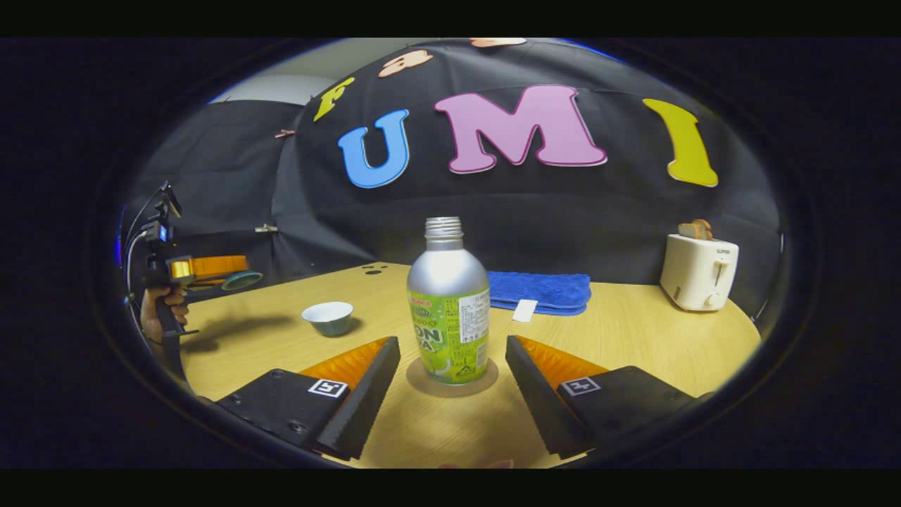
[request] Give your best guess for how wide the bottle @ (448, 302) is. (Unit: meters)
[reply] roughly 0.061 m
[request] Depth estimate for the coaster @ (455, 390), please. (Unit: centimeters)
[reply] roughly 17.8 cm
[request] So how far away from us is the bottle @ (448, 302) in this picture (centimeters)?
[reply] roughly 14.8 cm
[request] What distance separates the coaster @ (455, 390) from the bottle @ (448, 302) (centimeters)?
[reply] roughly 11.3 cm
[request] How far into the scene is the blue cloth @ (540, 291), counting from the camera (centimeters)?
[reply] roughly 37.2 cm
